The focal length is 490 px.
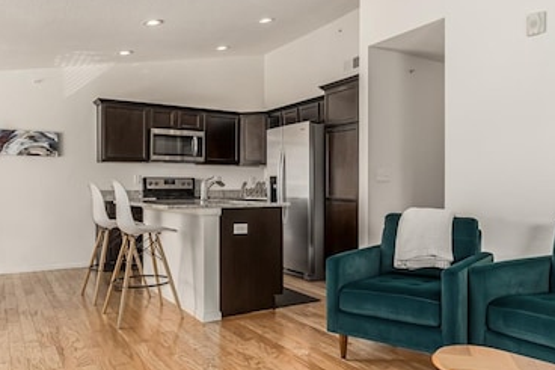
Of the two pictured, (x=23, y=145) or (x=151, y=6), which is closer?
(x=151, y=6)

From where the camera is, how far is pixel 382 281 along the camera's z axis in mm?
3050

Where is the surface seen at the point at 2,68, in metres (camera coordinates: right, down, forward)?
(-3.21, -1.36, 5.73)

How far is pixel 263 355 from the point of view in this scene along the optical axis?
10.2ft

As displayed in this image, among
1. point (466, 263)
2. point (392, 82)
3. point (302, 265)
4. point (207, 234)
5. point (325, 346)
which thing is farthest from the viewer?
point (302, 265)

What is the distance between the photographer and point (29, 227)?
6.03 m

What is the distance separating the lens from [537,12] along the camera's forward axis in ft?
10.2

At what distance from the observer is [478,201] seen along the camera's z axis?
140 inches

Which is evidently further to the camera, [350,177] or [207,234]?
[350,177]

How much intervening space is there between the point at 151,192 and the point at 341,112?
9.51 ft

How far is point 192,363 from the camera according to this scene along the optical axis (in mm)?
2992

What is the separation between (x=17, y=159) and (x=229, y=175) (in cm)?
272

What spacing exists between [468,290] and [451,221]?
79 centimetres

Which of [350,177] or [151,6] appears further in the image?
[350,177]

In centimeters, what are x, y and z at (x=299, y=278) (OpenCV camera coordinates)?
(25, 105, 558)

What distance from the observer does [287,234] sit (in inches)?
226

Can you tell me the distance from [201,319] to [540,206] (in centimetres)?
258

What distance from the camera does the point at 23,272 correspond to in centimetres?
594

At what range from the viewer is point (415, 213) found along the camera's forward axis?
336 centimetres

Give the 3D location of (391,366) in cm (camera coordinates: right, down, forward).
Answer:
(68, 108, 295)

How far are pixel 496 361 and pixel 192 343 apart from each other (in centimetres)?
211

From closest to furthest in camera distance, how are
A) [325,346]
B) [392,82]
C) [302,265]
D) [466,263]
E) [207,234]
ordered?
[466,263], [325,346], [207,234], [392,82], [302,265]

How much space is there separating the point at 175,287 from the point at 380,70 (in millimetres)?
2745
